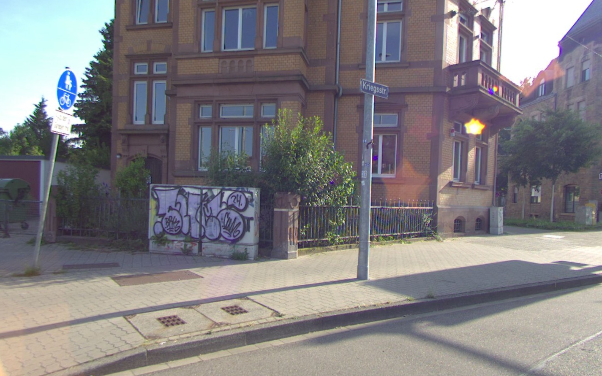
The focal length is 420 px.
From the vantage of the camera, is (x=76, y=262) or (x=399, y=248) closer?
(x=76, y=262)

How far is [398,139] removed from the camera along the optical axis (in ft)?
46.8

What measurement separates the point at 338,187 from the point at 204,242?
10.8ft

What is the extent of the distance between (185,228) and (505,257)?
23.6 feet

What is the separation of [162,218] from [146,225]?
724 mm

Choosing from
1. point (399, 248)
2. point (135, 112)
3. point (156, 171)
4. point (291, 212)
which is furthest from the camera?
point (135, 112)

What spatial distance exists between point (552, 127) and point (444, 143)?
16.1 m

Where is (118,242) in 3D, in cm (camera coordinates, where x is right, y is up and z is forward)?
(-408, -117, 916)

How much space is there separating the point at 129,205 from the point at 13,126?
49811mm

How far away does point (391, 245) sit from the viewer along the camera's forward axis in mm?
10677

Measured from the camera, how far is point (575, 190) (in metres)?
41.1

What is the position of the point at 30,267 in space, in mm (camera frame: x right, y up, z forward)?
(-4081, -1151, 6095)

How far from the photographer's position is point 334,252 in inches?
364

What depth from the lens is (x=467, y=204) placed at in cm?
1545

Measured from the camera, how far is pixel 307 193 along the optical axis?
29.1 feet

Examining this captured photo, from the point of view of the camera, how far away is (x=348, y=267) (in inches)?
300

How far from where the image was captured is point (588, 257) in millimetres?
10492

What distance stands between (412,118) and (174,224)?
8807 millimetres

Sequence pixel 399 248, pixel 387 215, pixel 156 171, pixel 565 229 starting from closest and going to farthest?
pixel 399 248 < pixel 387 215 < pixel 156 171 < pixel 565 229

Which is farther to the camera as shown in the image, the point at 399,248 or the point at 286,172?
the point at 399,248

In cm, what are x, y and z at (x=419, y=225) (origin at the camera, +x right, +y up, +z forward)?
(374, -117, 1343)

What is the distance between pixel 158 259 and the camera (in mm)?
7570
